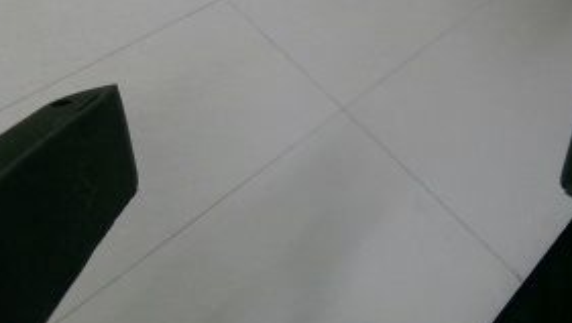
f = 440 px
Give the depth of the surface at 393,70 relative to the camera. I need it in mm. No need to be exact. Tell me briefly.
I'd estimate 222 mm.
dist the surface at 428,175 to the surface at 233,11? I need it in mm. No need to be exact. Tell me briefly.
132 mm
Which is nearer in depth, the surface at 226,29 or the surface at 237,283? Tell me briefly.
Looks like the surface at 237,283.
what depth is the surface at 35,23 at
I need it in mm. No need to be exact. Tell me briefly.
The surface at 35,23 sits about 219 mm away.
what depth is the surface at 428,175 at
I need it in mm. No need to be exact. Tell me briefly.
The surface at 428,175 sits about 197 mm away.
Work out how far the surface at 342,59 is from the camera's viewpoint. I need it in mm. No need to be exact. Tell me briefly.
223 mm or so.
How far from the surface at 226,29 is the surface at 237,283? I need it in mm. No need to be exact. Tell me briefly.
They're about 129 mm apart.
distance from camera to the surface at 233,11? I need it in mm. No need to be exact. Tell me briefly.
Looks like 234 mm.
